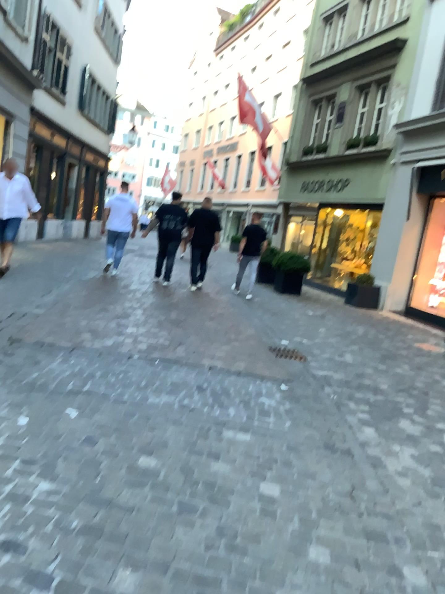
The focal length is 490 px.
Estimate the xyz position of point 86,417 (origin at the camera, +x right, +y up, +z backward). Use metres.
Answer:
(-0.82, -0.77, -2.99)

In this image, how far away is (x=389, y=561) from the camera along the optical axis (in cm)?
212

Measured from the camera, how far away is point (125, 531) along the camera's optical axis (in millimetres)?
1975

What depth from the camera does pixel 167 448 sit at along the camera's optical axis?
2.77 metres

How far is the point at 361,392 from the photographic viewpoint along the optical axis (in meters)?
4.69

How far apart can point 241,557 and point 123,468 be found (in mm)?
774

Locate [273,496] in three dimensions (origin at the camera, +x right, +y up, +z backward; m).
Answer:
(0.26, -1.03, -2.47)

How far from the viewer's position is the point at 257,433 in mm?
3221

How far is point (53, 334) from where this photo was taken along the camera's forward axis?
15.8 feet

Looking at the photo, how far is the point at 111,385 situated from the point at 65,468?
51.3 inches

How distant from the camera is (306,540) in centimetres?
215

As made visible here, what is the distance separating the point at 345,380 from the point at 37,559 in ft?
12.4

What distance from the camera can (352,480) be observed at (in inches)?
111

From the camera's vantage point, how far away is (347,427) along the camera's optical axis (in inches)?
146

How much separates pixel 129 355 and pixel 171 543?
2710mm

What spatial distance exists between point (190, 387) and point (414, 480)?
1.73 metres

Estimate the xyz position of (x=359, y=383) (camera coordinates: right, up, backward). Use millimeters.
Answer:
(1387, -930, -4984)
